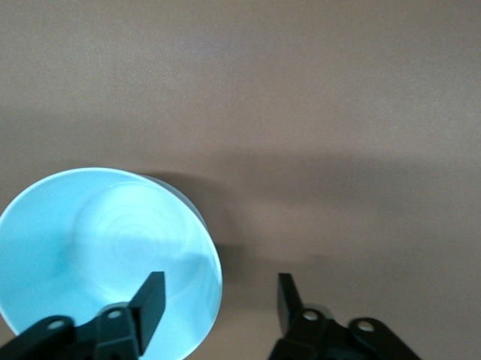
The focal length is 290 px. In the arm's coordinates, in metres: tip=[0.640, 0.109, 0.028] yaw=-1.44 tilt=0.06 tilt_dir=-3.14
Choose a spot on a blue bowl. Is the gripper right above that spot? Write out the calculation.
Blue bowl: at (86, 234)
Going straight down, the gripper lands at: (223, 286)
Gap right in the image ≈ -0.090 m
Gap up in the image ≈ 0.022 m
Image right, in the arm's axes = (cos(yaw), sin(yaw)) = (cos(-1.44), sin(-1.44)) = (0.130, -0.991)
Image up, in the arm's axes = (-sin(yaw), cos(yaw)) = (0.991, 0.130)
Move = gap right × image right + gap up × image up = -0.090 × (0.130, -0.991) + 0.022 × (0.991, 0.130) = (0.010, 0.092) m
Goal = tip + move = (0.640, 0.109) + (0.010, 0.092) = (0.650, 0.201) m
Distance to move = √(0.010² + 0.092²) = 0.093 m
Lined up (within 0.02 m)? 0.093 ≥ 0.02, so no
